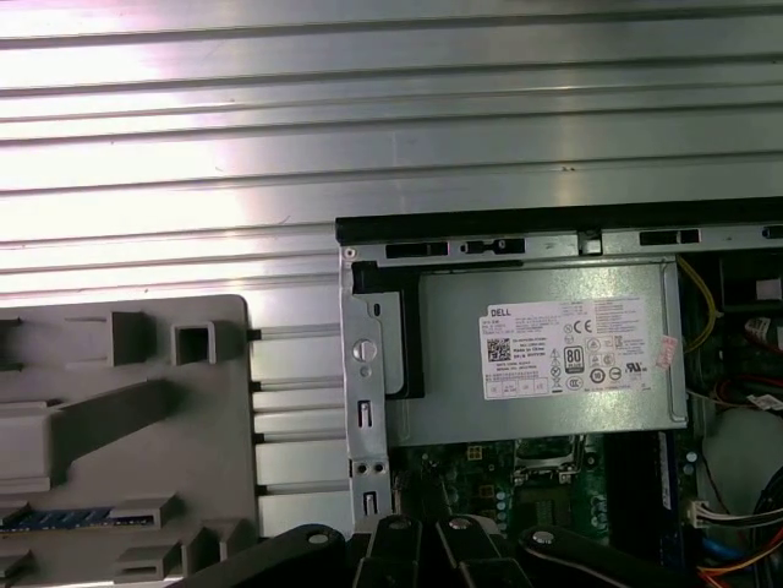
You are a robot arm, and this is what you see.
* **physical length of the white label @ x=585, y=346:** 3.0 inches
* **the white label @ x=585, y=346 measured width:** 1.6 inches
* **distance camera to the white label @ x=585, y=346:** 8.6 inches
